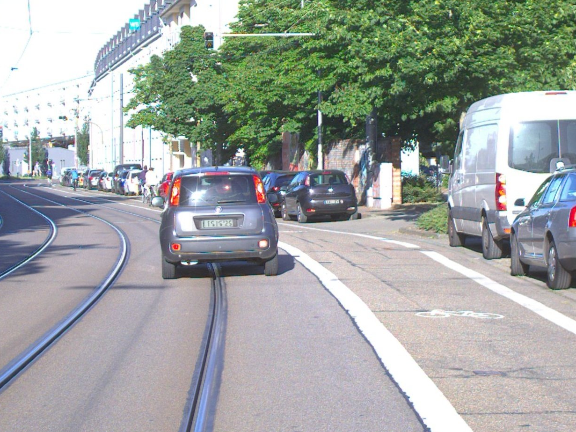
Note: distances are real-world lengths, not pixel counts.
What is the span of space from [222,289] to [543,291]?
3.97 metres

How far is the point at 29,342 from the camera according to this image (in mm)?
14024

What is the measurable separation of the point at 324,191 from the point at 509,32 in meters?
13.6

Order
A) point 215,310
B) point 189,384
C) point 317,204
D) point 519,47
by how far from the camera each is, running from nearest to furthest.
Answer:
point 189,384 → point 215,310 → point 519,47 → point 317,204

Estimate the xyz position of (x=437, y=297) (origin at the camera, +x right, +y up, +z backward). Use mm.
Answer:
(1702, -916, -18258)

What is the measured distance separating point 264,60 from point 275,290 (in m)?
51.7

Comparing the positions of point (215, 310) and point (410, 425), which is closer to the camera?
point (410, 425)

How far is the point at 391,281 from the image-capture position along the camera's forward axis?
2052 centimetres

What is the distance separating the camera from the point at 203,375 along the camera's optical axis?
39.0ft

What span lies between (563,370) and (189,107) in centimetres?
6108

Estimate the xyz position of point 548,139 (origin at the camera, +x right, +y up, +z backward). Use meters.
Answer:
(3.97, 1.16, -24.53)

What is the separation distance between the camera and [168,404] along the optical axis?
10.5 m

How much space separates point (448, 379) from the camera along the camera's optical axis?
11480 mm

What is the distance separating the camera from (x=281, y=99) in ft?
199

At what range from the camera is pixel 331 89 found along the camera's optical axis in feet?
177

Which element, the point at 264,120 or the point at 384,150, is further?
the point at 264,120

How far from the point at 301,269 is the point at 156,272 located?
84.3 inches

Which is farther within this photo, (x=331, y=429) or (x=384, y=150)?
(x=384, y=150)

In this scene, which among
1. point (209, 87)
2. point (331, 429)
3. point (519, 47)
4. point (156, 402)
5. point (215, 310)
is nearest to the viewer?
point (331, 429)

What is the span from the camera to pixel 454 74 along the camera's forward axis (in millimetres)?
32213

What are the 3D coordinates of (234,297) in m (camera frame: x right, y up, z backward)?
(-0.64, -0.95, -18.95)

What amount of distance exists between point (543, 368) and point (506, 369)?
0.96 ft

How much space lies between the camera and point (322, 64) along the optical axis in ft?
179
